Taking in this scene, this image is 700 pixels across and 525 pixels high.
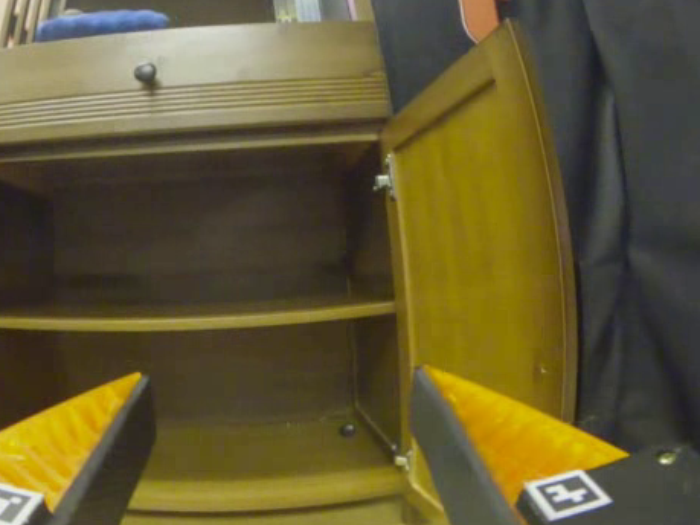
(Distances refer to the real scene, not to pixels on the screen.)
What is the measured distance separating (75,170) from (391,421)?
1.874 feet

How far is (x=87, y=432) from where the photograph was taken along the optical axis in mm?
110

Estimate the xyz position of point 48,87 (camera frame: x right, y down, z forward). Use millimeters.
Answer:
(-343, -216, 446)

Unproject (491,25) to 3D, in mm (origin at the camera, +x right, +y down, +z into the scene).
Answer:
(368, -626, 1024)

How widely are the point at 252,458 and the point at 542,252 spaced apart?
0.60m

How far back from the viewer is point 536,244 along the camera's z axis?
295 mm

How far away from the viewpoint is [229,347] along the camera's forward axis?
0.84m

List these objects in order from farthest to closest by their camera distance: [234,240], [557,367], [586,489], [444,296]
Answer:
[234,240] → [444,296] → [557,367] → [586,489]

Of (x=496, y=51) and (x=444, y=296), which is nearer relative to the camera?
(x=496, y=51)

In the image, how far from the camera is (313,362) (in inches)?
34.43

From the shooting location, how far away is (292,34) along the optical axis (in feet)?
1.71

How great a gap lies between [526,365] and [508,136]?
0.567 feet

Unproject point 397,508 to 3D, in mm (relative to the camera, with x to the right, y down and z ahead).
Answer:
(80, 399, 614)

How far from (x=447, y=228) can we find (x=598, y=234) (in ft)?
2.53

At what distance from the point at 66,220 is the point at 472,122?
0.69 meters

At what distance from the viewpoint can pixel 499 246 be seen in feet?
1.12

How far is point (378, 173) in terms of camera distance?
57.6cm

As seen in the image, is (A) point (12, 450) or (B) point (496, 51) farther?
(B) point (496, 51)

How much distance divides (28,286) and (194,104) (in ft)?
1.36

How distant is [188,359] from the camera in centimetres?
81.7

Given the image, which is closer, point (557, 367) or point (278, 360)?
point (557, 367)

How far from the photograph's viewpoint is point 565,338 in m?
0.27

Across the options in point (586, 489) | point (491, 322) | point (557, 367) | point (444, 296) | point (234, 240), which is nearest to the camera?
point (586, 489)
